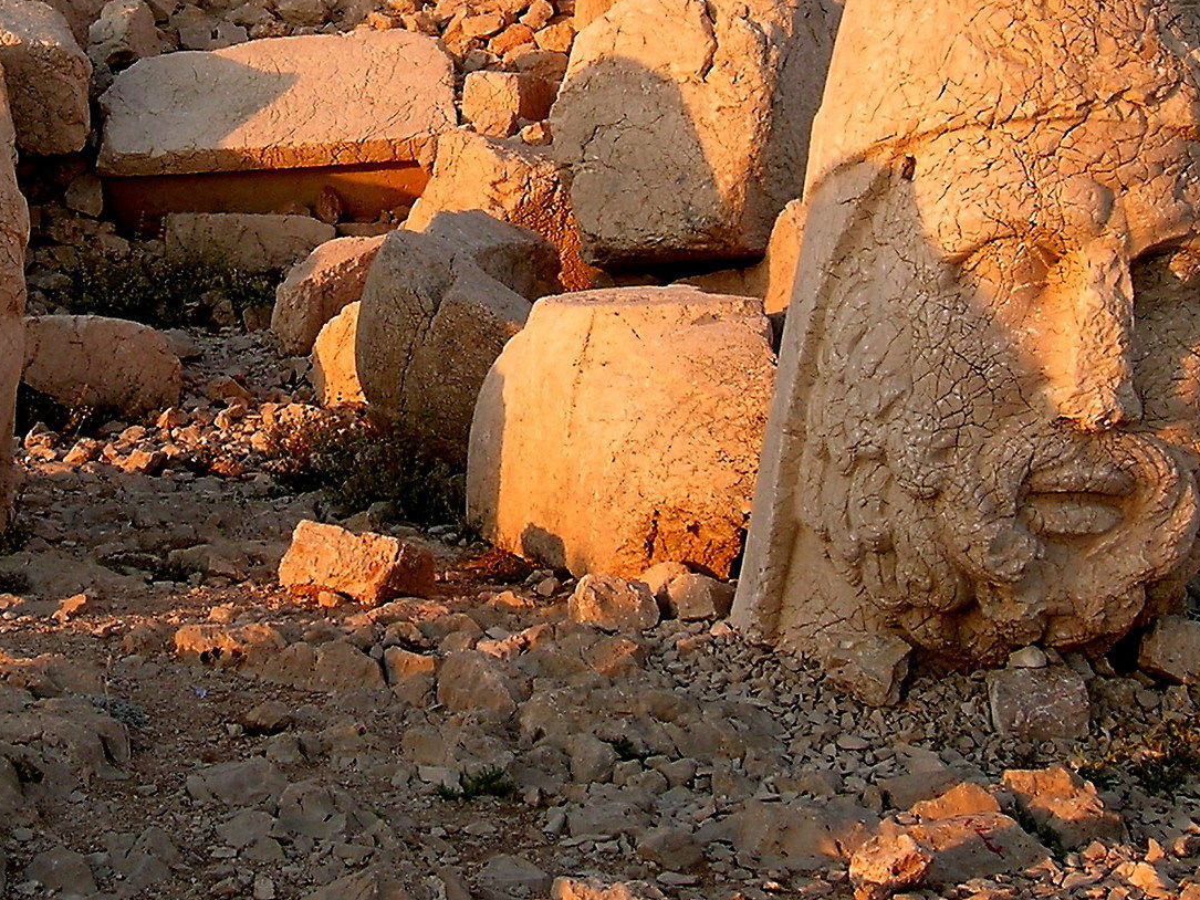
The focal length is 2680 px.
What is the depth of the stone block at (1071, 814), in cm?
585.0
